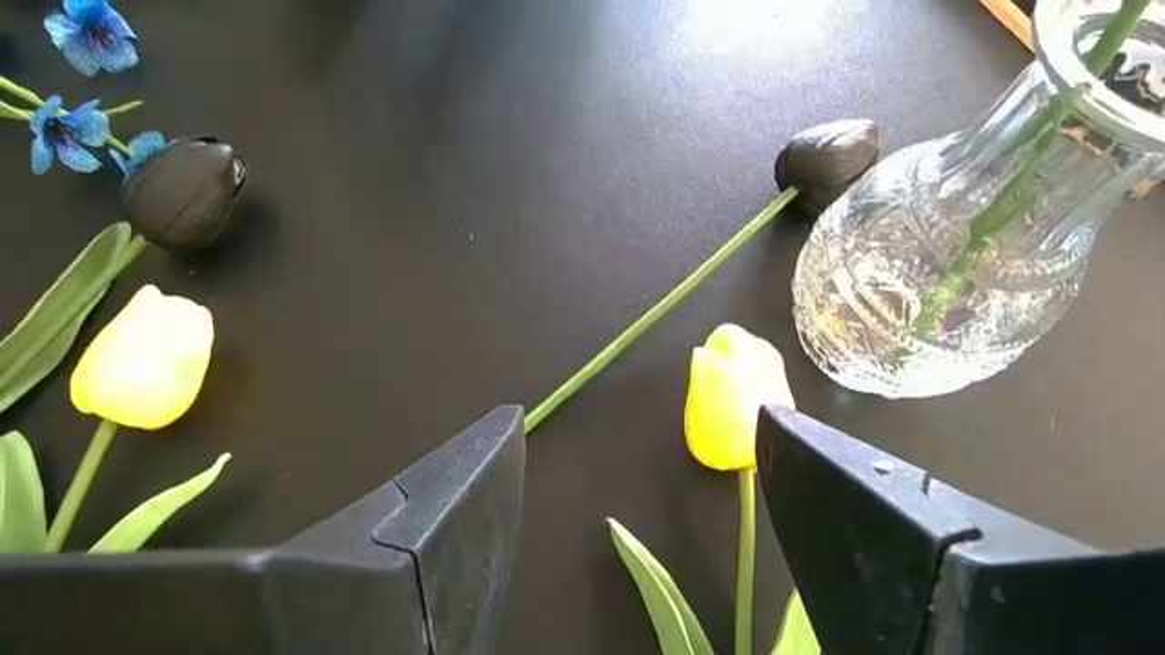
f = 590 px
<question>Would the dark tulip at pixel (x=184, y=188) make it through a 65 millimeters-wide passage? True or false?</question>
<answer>true</answer>
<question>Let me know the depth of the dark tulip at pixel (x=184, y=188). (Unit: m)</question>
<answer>0.214 meters</answer>
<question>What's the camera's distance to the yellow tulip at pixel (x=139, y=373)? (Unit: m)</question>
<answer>0.186 meters</answer>
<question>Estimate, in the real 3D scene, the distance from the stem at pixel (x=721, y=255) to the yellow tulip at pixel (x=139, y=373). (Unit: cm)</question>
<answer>21.1 centimeters</answer>
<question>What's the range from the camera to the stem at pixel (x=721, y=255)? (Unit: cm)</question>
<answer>24.5 centimeters</answer>
